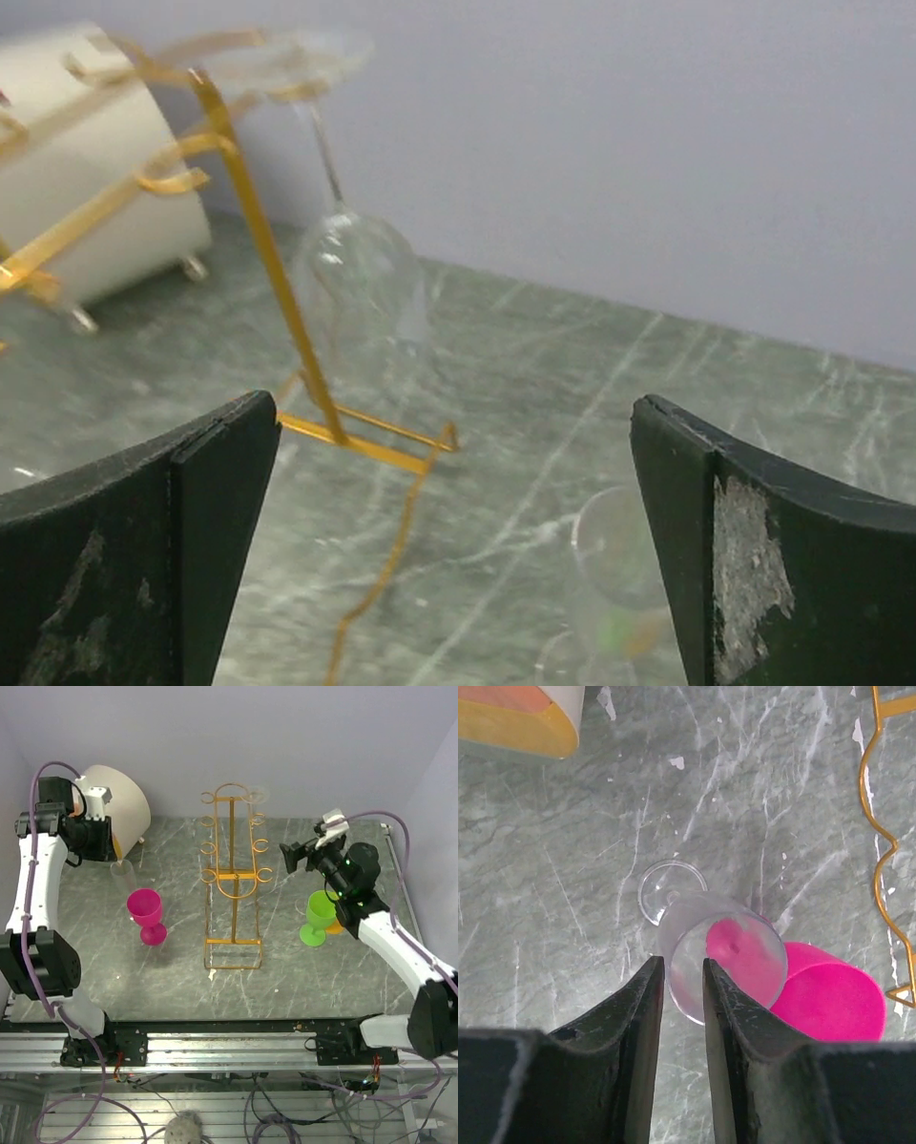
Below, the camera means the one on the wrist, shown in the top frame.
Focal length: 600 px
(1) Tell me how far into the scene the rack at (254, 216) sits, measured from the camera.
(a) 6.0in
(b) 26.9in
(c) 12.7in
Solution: c
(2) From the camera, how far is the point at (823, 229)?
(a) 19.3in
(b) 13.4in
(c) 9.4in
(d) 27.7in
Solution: a
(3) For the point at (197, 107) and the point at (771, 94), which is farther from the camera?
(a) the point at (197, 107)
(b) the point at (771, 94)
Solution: a
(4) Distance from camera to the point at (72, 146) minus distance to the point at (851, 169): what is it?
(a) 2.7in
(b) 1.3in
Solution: a
